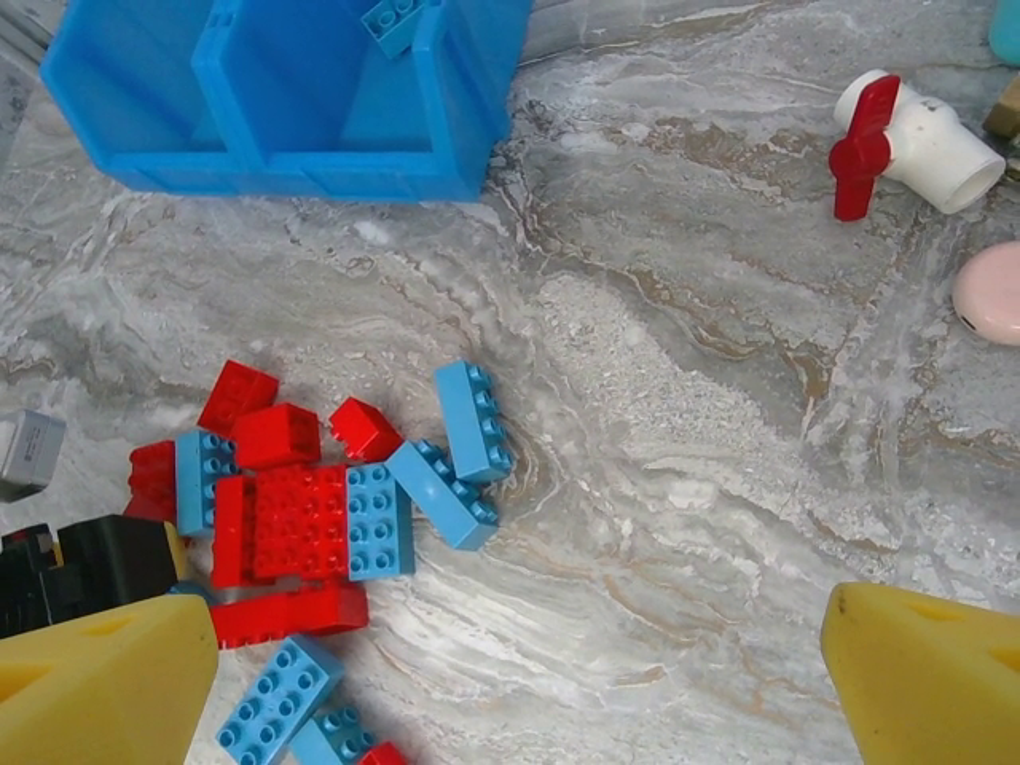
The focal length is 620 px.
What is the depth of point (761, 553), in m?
0.299
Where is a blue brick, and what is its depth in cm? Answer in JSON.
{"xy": [203, 455], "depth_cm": 38.7}
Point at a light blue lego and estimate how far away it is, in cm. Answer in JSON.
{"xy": [303, 673], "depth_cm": 31.0}
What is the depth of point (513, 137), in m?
0.416
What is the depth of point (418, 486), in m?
0.333
